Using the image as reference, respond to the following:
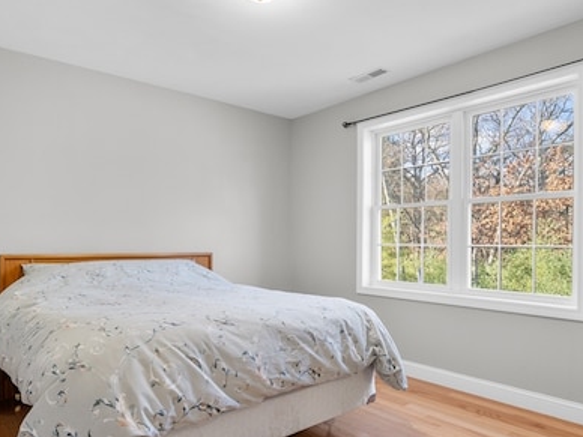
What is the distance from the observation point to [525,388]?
275 cm

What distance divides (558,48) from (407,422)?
2.49 m

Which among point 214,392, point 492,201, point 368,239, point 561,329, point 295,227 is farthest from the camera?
point 295,227

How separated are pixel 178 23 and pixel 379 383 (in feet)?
9.51

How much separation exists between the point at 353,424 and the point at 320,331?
2.65 feet

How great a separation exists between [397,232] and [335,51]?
1.57m

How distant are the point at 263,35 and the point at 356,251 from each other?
1983mm

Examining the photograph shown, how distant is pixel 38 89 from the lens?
10.7 ft

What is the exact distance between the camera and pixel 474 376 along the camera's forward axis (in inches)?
119

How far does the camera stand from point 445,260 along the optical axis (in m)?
3.36

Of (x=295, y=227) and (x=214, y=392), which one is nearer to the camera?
(x=214, y=392)

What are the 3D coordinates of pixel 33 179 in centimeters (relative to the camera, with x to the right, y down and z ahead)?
(-188, -28, 320)

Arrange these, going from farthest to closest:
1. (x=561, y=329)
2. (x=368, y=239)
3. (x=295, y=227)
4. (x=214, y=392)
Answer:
(x=295, y=227)
(x=368, y=239)
(x=561, y=329)
(x=214, y=392)

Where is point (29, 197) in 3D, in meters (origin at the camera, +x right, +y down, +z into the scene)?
(-1.90, -0.15, 3.17)

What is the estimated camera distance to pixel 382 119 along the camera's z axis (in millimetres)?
3767

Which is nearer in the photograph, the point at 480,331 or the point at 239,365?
the point at 239,365

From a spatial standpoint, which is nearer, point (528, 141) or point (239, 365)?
point (239, 365)

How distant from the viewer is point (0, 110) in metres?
3.11

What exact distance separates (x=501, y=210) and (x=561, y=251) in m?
0.47

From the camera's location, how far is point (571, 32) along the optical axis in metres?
2.69

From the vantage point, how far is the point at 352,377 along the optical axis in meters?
2.31

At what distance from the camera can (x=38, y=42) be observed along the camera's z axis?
120 inches

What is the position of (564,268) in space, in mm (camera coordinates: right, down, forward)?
(1752, 322, 2735)
